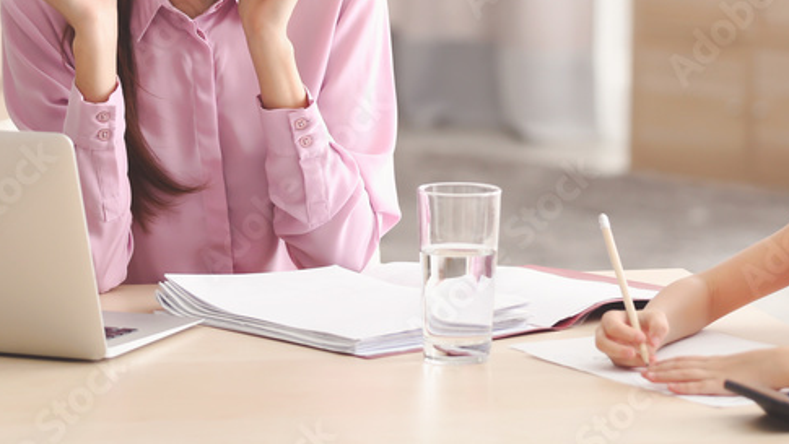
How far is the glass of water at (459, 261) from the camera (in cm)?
330.7
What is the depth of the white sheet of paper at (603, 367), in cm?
335.3
